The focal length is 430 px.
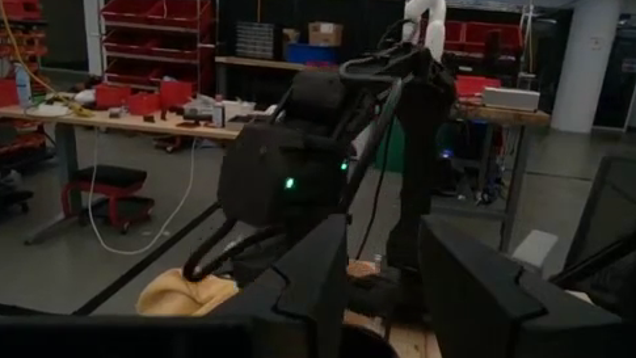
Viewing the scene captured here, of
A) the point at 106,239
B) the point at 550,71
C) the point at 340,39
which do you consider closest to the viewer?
the point at 106,239

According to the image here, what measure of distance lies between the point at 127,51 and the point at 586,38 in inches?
225.31

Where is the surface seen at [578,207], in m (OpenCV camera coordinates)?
(2.346, 0.261, 3.630)

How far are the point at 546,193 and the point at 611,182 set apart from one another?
2752 mm

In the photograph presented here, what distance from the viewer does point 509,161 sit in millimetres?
3416

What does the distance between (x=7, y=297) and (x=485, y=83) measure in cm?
284.5

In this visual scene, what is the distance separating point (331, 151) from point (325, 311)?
0.980 ft

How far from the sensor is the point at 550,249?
1385 millimetres

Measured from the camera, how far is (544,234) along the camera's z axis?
1458 mm

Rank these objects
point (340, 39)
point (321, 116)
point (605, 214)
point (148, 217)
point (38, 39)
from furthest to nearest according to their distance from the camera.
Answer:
point (340, 39) → point (38, 39) → point (148, 217) → point (605, 214) → point (321, 116)

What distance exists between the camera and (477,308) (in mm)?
68

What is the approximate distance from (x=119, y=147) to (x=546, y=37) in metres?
5.310

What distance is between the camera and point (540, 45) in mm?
5237

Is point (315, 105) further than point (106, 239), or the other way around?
point (106, 239)

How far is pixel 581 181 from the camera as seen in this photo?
14.313ft

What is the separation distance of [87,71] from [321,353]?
6538mm

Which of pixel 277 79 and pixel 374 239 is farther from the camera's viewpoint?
pixel 277 79

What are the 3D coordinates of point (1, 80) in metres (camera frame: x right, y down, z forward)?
(-1.850, -0.581, 2.611)

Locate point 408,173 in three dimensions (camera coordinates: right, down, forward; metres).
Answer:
(0.141, -0.008, 0.649)

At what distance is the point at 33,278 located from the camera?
2400 mm

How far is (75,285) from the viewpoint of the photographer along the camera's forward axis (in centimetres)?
236.0

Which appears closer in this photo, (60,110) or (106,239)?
(60,110)

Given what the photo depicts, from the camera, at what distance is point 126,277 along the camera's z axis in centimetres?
246.0
